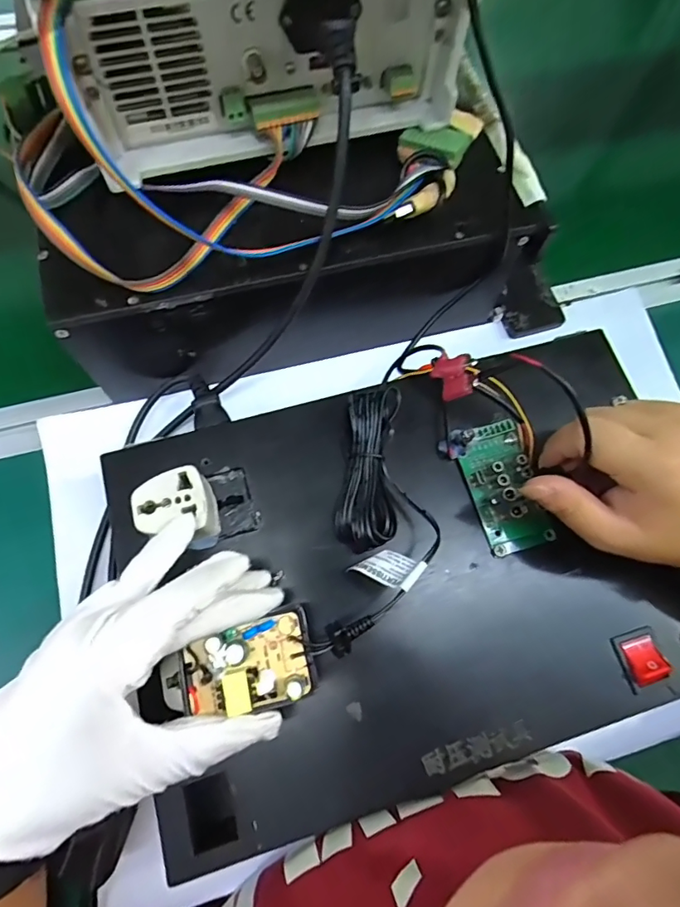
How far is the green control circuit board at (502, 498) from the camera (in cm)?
30.0
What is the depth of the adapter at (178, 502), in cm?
27.6
